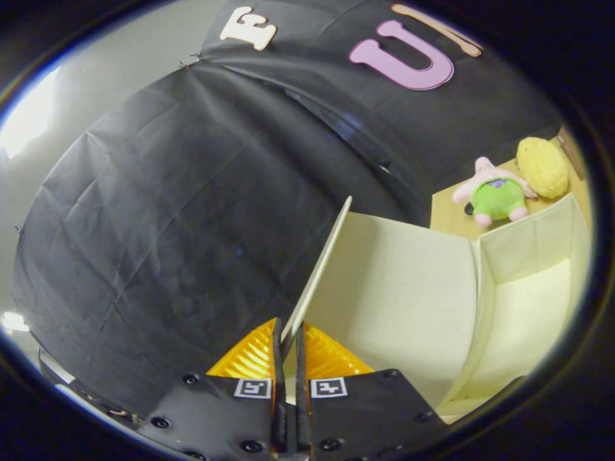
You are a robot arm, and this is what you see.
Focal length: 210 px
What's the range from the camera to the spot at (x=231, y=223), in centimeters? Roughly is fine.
It's about 52 centimeters away.
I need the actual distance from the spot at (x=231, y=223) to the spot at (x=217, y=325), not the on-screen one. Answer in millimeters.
approx 308 millimeters
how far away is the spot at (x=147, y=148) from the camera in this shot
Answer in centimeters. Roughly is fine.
Somewhere near 46 centimeters.
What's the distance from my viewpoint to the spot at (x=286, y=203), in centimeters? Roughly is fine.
It's 60 centimeters away.
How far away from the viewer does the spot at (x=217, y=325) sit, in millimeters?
It's about 444 millimeters away.
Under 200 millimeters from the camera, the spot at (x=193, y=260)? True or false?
false
